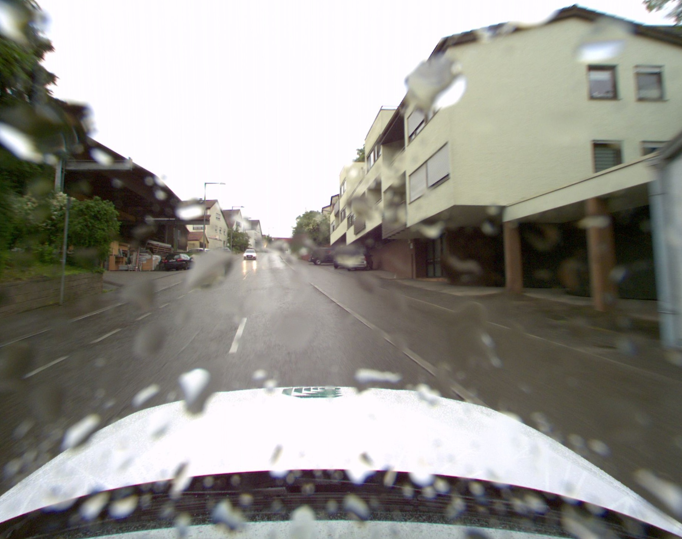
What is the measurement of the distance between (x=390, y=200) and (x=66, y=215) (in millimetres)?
15570

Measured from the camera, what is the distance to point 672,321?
5387 mm

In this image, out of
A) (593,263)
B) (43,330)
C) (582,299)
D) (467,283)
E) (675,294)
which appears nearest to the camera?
(675,294)

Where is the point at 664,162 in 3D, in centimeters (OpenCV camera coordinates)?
(449, -149, 545)

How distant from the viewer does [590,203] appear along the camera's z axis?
9.08m

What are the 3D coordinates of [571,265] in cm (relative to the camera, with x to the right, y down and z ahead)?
(733, -17, 1239)

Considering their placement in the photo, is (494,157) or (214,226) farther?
(214,226)

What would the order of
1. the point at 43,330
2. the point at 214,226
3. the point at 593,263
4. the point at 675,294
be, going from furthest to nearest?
the point at 214,226, the point at 593,263, the point at 43,330, the point at 675,294

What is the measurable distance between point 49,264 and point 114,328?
612cm

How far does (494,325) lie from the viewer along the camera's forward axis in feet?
24.9

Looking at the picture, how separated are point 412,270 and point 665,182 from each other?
15810 millimetres

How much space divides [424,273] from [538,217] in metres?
9.57

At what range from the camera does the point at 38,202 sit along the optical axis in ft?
37.3

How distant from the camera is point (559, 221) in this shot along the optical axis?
12416mm

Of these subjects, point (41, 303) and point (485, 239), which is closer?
point (41, 303)

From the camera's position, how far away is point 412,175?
16.0 m

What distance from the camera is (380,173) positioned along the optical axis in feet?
70.2

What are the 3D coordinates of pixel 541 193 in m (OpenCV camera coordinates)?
(5.59, -2.14, 10.66)

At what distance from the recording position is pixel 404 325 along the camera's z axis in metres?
7.49

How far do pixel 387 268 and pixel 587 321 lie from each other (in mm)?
18475

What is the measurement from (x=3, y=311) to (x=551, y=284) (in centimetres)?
1617

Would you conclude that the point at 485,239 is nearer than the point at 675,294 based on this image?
No

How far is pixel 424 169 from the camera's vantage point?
48.0 ft
